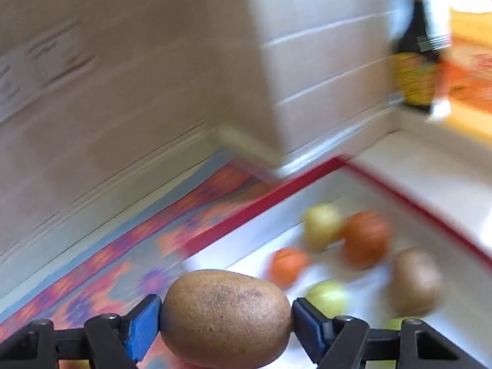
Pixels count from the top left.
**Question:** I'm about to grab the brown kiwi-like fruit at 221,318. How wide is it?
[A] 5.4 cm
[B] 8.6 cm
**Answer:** A

